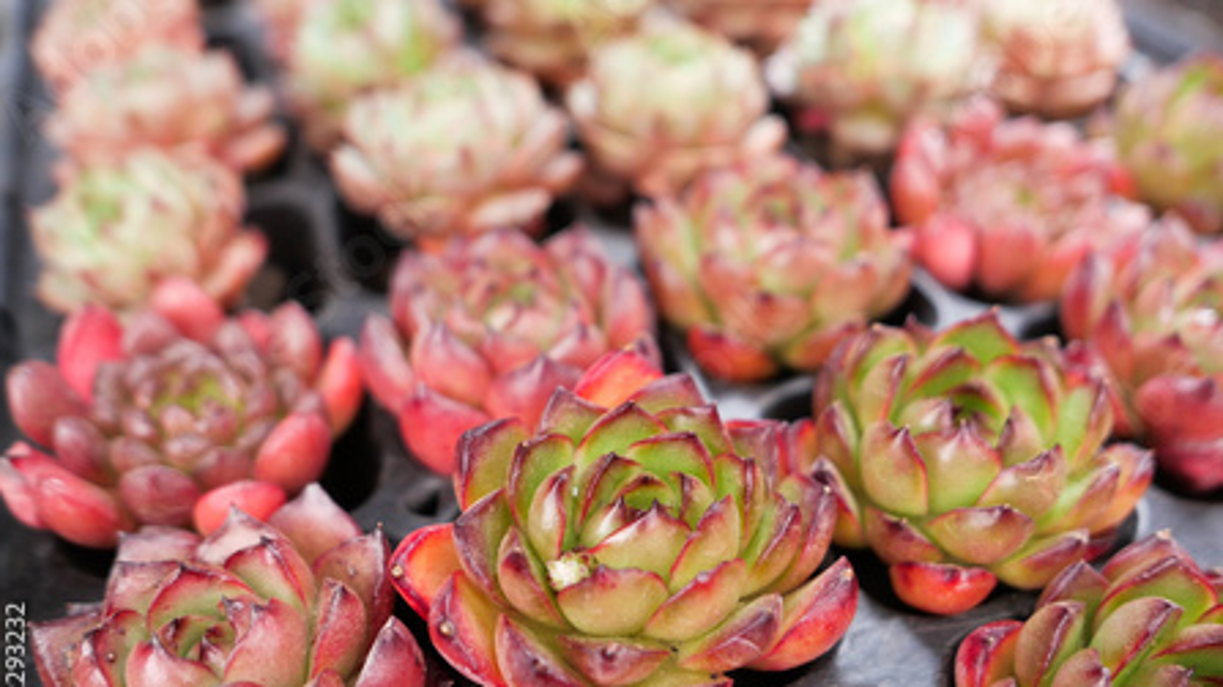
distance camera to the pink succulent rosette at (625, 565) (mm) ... 165
